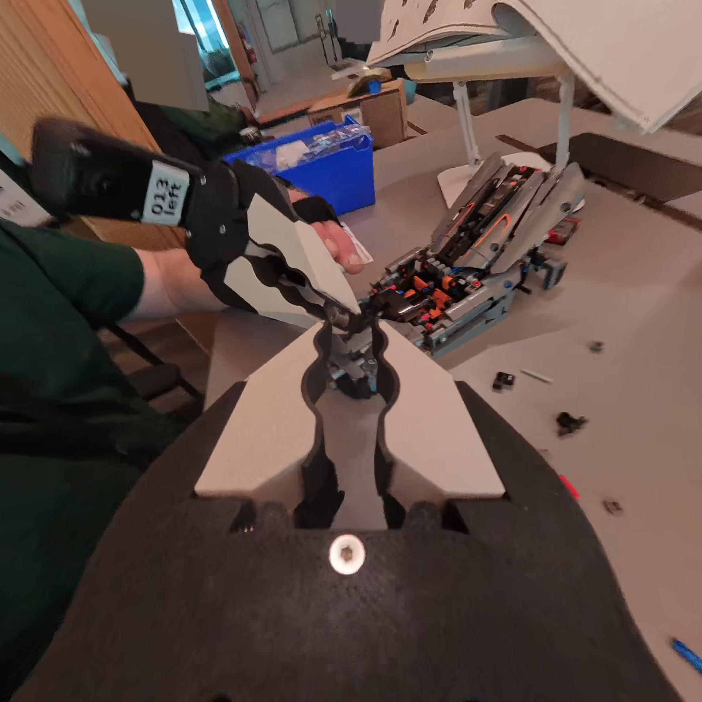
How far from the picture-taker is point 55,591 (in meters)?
0.23

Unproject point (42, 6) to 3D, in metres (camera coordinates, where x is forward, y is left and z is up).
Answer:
(0.457, 0.478, 0.535)

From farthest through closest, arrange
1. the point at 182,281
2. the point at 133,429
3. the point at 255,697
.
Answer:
the point at 182,281
the point at 133,429
the point at 255,697

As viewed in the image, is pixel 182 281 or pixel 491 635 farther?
pixel 182 281

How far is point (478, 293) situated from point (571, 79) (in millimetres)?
277

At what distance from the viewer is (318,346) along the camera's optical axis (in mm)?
112

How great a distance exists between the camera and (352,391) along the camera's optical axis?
0.939ft

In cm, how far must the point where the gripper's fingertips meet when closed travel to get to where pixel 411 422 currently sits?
8.2

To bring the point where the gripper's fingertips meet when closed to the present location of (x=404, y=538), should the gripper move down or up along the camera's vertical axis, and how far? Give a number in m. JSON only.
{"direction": "down", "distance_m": 0.048}

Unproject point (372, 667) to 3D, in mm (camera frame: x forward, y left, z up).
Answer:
(38, -3, -41)

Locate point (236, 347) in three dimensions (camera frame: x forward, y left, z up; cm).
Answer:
(38.0, 14.8, 0.4)

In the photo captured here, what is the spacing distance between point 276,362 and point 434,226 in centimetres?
43.3

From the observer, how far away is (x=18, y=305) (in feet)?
0.93

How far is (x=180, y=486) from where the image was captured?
63 mm

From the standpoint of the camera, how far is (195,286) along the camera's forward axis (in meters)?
0.41

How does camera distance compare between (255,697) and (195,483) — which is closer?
(255,697)

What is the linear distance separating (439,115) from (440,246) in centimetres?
104.7

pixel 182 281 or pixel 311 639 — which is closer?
pixel 311 639

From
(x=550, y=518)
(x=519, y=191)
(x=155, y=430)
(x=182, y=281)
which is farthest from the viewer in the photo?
(x=182, y=281)

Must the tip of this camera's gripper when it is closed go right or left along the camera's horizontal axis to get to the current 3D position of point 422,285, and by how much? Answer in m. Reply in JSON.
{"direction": "right", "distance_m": 0.079}

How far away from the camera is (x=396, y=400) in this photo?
0.09 meters

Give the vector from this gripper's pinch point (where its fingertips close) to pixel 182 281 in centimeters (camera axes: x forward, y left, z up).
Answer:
(27.0, 24.2, 8.5)

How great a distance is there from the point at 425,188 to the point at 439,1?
0.22 meters

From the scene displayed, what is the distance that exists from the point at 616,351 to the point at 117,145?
1.282 ft

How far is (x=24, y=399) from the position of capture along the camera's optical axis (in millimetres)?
269

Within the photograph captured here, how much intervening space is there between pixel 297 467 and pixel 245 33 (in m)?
5.66

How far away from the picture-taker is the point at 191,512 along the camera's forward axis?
5.9 centimetres
